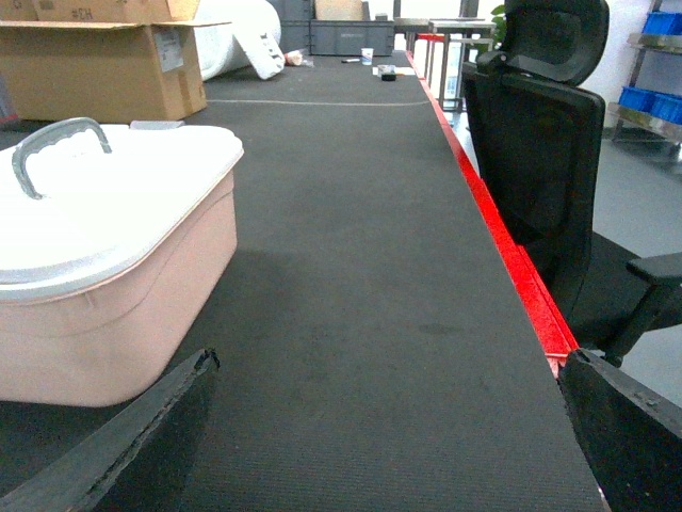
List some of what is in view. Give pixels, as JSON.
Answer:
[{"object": "office chair", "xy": [538, 139]}]

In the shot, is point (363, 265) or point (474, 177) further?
point (474, 177)

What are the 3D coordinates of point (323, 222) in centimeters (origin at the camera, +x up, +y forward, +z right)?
(6.8, 66.2, -3.9)

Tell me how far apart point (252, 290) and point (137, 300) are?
18.9 cm

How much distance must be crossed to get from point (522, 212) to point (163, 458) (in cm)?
101.4

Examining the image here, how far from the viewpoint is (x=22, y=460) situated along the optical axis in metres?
0.314

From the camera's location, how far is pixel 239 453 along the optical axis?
0.321 metres

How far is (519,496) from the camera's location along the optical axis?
293 mm

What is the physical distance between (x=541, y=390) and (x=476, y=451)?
0.092 m

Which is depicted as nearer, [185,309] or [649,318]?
[185,309]

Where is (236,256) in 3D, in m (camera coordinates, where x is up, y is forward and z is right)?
(0.013, 0.563, -0.148)

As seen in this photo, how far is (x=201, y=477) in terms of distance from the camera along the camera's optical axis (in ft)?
1.005

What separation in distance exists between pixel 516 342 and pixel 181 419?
392mm

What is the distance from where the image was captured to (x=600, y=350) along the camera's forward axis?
1.148 metres

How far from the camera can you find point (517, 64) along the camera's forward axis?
0.843 meters

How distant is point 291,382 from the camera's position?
378 millimetres

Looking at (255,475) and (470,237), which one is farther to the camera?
(470,237)

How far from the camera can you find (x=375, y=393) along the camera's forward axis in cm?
36.8
